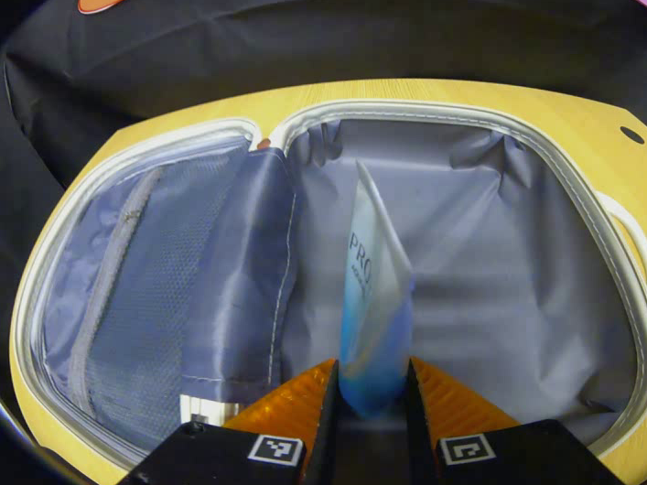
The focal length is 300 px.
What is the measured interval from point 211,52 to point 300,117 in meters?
0.319

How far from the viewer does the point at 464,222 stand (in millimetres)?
200

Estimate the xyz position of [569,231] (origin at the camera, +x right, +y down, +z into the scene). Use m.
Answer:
(0.155, -0.008, 0.138)

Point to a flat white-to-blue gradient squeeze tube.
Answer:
(372, 309)

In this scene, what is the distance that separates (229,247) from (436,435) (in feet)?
0.420

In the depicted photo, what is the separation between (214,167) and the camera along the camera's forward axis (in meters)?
0.219

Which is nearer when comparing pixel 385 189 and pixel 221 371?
pixel 221 371

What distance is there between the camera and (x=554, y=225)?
15.2 cm

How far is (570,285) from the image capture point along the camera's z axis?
13.1 centimetres

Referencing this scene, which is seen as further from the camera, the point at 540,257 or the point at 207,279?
the point at 540,257

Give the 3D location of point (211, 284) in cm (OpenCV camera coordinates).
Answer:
(-5.4, 2.2, 13.1)

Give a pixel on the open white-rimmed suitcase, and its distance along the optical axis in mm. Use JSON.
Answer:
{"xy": [618, 264], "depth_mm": 97}

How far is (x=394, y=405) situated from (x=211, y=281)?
0.359 ft

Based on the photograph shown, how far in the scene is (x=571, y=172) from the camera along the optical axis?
0.136m

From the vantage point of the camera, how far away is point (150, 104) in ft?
1.393

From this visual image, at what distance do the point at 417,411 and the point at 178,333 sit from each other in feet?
0.412

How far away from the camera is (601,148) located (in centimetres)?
24.7

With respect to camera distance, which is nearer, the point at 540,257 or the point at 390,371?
the point at 390,371

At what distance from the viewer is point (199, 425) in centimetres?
7.3
